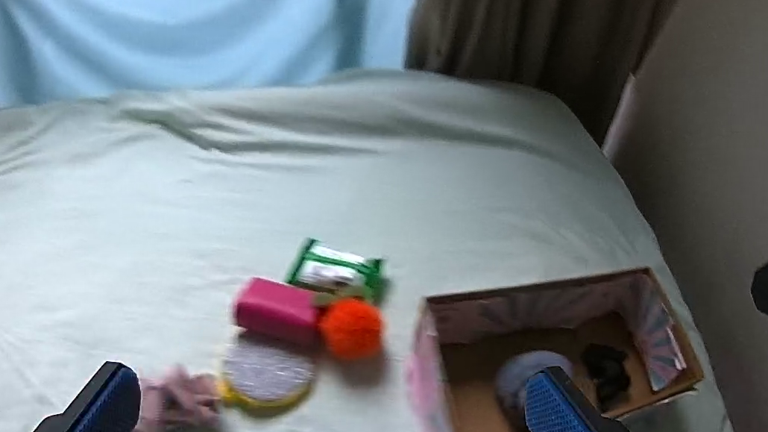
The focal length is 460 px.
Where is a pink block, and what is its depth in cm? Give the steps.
Location: (269, 307)
Endpoints: (236, 299), (316, 321)
Size in pixels = sqrt((316 - 236)**2 + (321 - 299)**2) = 83 px
Actual size ~ 10.0 cm
Depth = focal length * actual size / size in pixels = 460 * 10.0 / 83 = 55.4 cm
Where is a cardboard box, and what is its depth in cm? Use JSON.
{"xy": [468, 334], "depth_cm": 51.8}
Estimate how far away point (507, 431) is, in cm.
47.1
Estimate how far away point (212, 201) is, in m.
0.701
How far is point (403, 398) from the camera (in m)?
0.513
